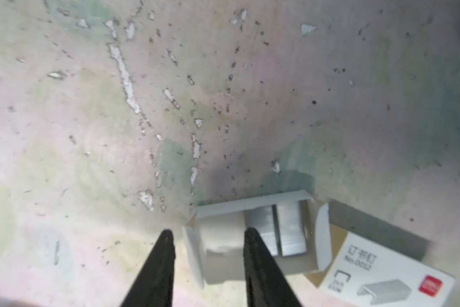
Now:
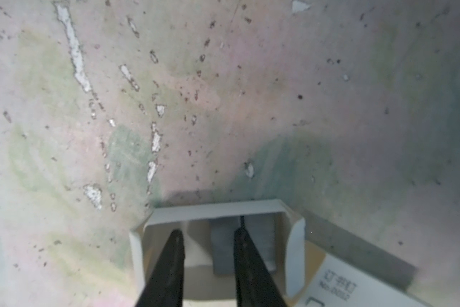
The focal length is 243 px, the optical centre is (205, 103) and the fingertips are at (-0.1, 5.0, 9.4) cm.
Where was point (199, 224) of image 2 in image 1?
[237, 216]
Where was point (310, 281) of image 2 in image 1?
[336, 256]
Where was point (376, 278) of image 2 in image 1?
[393, 251]
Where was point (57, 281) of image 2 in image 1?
[118, 277]
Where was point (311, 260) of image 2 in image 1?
[336, 239]
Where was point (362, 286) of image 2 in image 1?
[381, 257]
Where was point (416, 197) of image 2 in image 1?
[421, 178]
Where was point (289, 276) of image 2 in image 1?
[319, 253]
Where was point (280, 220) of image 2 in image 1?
[306, 206]
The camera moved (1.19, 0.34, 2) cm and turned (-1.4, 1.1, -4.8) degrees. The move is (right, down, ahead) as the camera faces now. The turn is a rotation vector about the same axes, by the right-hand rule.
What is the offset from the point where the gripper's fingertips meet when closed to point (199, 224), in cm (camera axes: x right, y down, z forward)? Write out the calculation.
Same point in image 1: (237, 216)
Lens distortion: small
Without the rotation = (237, 216) rotated by (1.4, -1.1, 4.8) degrees = (223, 211)
Parallax in x = 223 - 199 = 24 px
Pixels from centre = 223 - 205 = 18 px
Depth = (focal length * move right - pixels from centre * move ahead) / parallax = (243 * 1.19 - 18 * 2) / 24 = (289.17 - 36) / 24 = 253.17 / 24 = 10.5 cm
Right of the camera ≈ -0.3 cm
Down from the camera ≈ 4.9 cm
From the fingertips = (right, down, depth) - fingertips = (-0.3, 4.9, 10.5) - (-0.1, 5.0, 9.4) = (-0.2, -0.1, 1.1) cm
Is that point where the fingertips would close? maybe
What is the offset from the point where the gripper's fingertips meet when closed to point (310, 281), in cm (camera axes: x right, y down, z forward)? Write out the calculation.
Same point in image 1: (336, 256)
Lens distortion: small
Without the rotation = (336, 256) rotated by (1.4, -1.1, 4.8) degrees = (315, 256)
Parallax in y = 256 - 281 = -25 px
Pixels from centre = 256 - 103 = 153 px
Depth = (focal length * move down - pixels from centre * move ahead) / parallax = (243 * 0.34 - 153 * 2) / (-25) = (82.62 - 306) / (-25) = -223.38 / (-25) = 8.9 cm
Right of the camera ≈ 3.8 cm
Down from the camera ≈ 6.1 cm
From the fingertips = (right, down, depth) - fingertips = (3.8, 6.1, 8.9) - (-0.1, 5.0, 9.4) = (3.9, 1.1, -0.5) cm
Is that point where the fingertips would close? maybe
